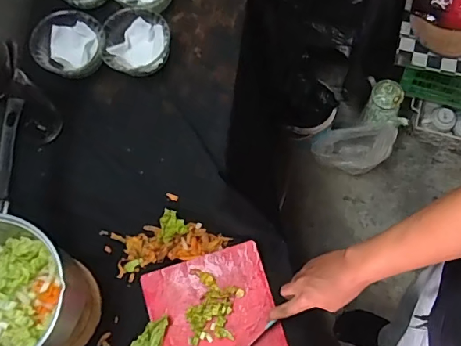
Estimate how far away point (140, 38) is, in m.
0.68
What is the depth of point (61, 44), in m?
0.68
